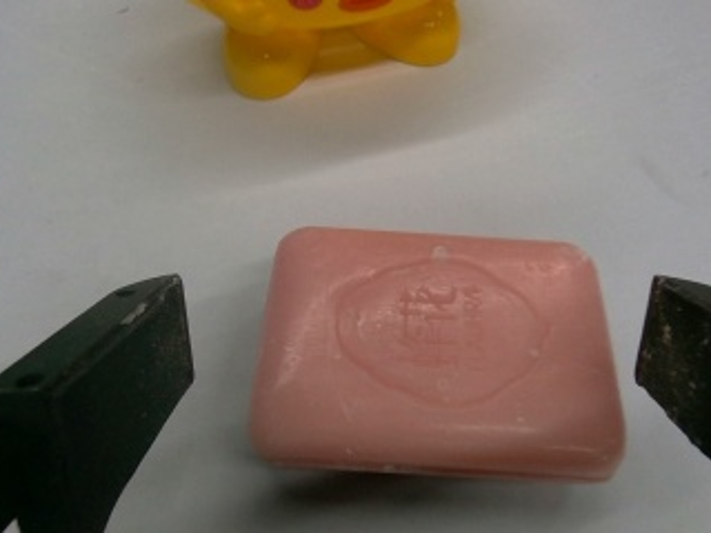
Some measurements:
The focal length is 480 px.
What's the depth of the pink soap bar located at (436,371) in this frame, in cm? approx. 9.6 centimetres
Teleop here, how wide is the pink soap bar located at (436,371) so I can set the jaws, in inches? approx. 2.0 inches
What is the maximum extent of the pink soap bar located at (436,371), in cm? approx. 7.2 centimetres
